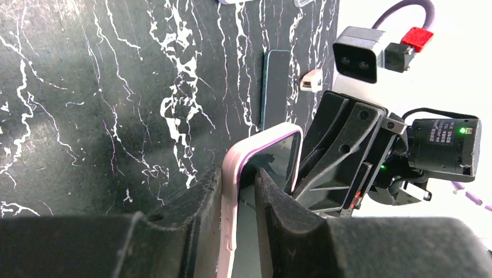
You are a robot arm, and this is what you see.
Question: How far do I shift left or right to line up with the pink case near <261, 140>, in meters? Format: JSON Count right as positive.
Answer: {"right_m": 0.014}

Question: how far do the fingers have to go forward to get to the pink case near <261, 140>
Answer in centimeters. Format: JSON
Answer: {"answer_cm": 1.3}

